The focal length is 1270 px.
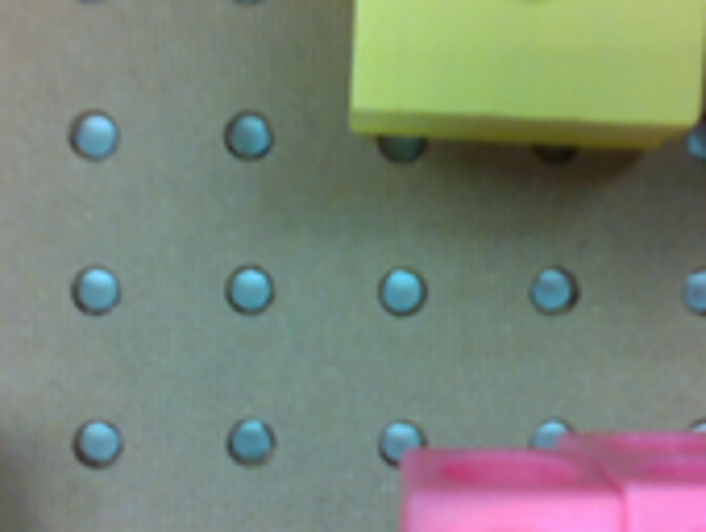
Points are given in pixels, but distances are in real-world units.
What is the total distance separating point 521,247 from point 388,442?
39 mm

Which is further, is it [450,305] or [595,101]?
[450,305]

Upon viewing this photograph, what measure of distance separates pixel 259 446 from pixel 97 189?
5.0 cm

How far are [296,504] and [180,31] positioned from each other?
0.264 ft

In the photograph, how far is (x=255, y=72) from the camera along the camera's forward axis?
20.9cm

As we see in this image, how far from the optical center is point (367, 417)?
0.211m

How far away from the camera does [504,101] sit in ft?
0.586

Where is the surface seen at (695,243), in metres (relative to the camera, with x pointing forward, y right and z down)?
(0.211, 0.057, -0.004)

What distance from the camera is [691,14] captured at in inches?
7.03

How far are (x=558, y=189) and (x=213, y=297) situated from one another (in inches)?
2.35

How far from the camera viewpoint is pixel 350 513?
21.2 cm

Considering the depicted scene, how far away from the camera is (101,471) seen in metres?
0.211

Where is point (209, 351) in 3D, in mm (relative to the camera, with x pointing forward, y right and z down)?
(211, -24, 14)

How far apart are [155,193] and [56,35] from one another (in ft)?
0.099

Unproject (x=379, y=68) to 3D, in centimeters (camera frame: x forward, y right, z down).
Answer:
(17.8, 0.4, -2.8)

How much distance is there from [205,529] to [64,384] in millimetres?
34

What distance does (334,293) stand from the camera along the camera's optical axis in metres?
0.210

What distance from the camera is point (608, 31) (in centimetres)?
17.8

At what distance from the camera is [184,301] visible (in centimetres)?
21.0

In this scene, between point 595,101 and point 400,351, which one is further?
point 400,351
